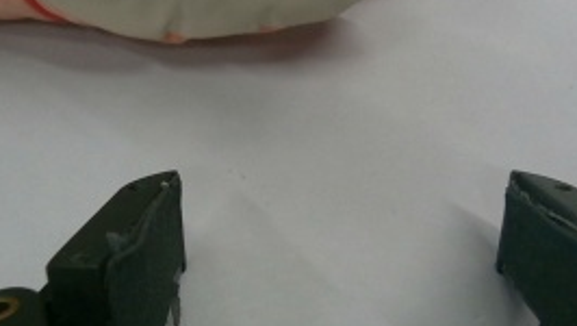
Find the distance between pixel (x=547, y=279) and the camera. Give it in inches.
Approx. 3.1 in.
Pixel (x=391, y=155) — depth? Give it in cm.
Approx. 12.6 cm.
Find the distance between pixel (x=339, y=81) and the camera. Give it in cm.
Approx. 13.8 cm.
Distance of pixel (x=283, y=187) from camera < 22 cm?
Yep.
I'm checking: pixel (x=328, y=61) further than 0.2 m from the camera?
Nope.
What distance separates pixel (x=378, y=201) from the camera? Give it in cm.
Approx. 12.0 cm.
